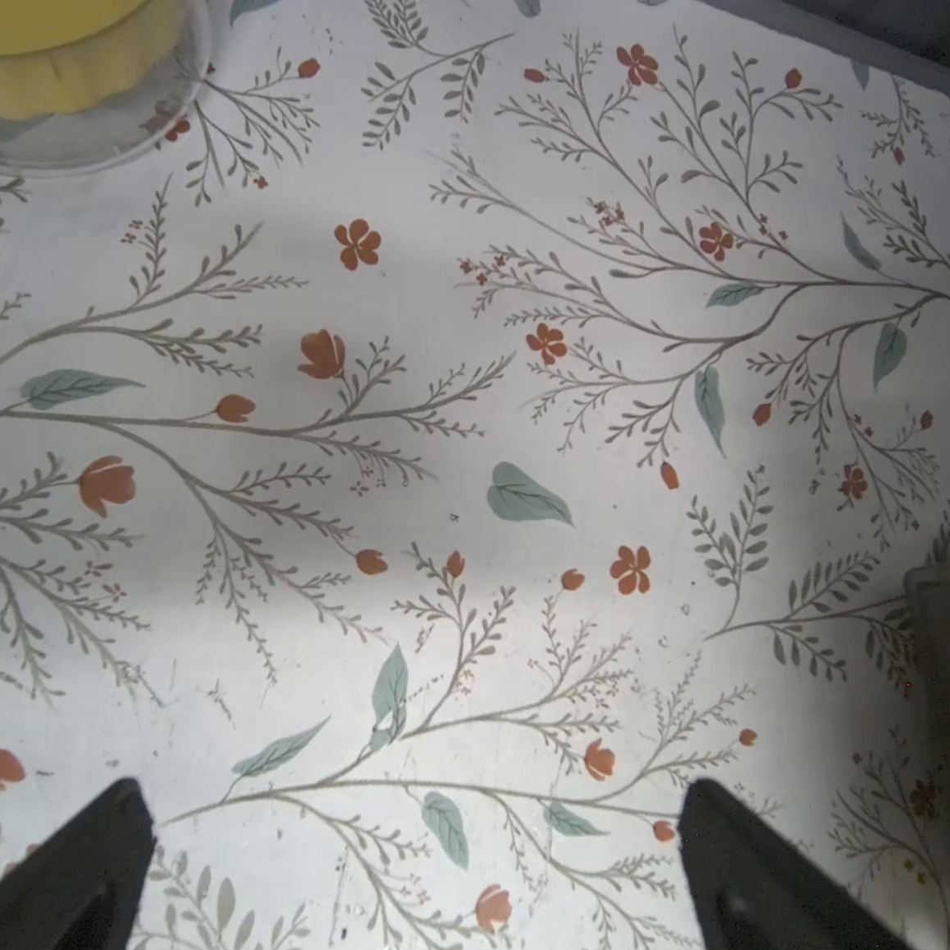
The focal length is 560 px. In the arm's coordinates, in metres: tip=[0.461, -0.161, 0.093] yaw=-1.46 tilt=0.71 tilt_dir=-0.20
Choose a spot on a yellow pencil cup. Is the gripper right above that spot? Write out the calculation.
Yellow pencil cup: at (38, 87)
Spot straight below the gripper: (352, 723)
Error right in the picture ≈ -0.085 m
Error up in the picture ≈ 0.148 m
Picture right, in the arm's axes = (cos(yaw), sin(yaw)) = (cos(-1.46), sin(-1.46)) = (0.111, -0.994)
Picture up, in the arm's axes = (-sin(yaw), cos(yaw)) = (0.994, 0.111)
Move = error right × picture right + error up × picture up = -0.085 × (0.111, -0.994) + 0.148 × (0.994, 0.111) = (0.138, 0.101) m
New position = tip + move = (0.461, -0.161) + (0.138, 0.101) = (0.599, -0.060) m
Length of the move = √(0.138² + 0.101²) = 0.171 m
Lined up (within 0.02 m)? 0.171 ≥ 0.02, so no
